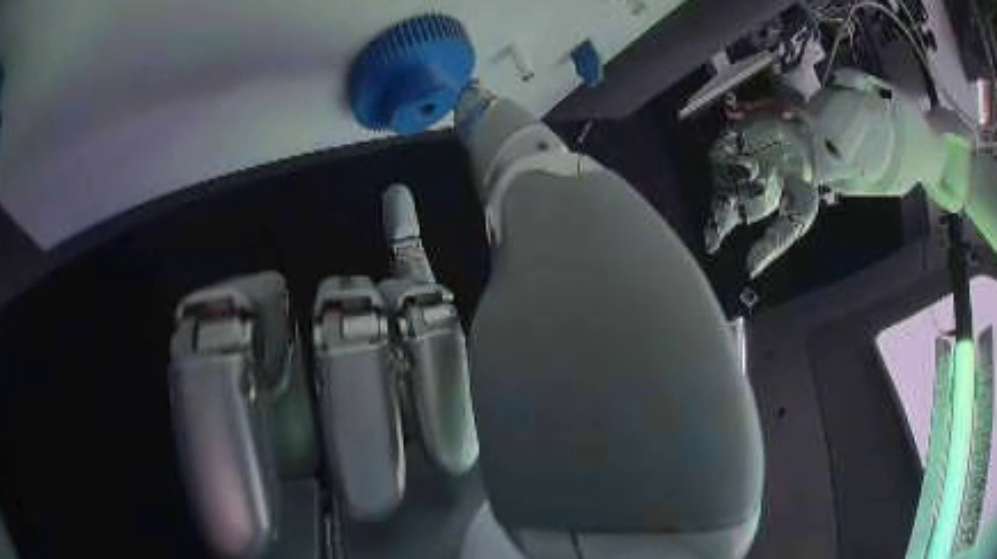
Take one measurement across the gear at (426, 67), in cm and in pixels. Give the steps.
Real span ≈ 5.7 cm
Endpoints: (348, 107), (471, 45)
Span in pixels = √((471 - 348)² + (107 - 45)²) = 138 px
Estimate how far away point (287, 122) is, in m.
0.116
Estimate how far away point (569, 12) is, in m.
0.157
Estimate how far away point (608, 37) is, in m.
0.214
